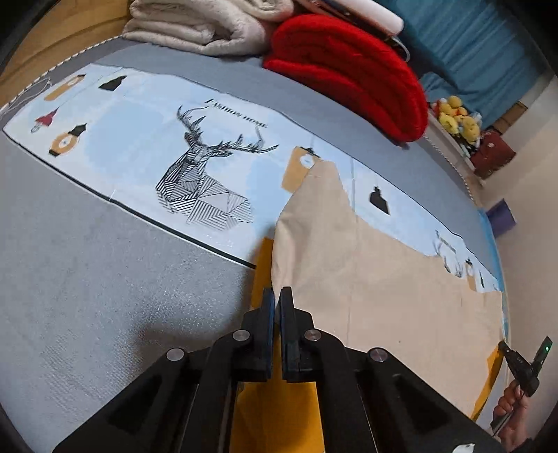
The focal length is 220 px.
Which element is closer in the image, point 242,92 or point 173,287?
point 173,287

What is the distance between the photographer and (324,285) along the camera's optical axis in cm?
20.1

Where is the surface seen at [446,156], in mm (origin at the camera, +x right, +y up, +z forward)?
(1029, 483, 934)

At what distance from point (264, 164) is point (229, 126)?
0.090 meters

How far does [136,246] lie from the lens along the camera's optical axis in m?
0.167

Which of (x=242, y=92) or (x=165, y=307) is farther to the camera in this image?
(x=242, y=92)

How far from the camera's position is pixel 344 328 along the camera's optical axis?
19.7 centimetres

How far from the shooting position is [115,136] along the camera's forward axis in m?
0.204

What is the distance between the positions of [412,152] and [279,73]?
1.733ft

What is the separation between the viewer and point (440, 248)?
0.405 metres

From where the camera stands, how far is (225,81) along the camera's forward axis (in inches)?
13.82

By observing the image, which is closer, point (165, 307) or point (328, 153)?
point (165, 307)

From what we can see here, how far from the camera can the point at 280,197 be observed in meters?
0.266

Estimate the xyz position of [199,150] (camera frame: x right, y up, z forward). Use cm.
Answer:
(-10.1, 11.2, 24.9)

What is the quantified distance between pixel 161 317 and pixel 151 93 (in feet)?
1.167

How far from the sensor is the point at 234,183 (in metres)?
0.250

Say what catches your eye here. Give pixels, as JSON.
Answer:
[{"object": "grey bed", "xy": [87, 296]}]

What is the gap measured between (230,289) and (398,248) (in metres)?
0.248
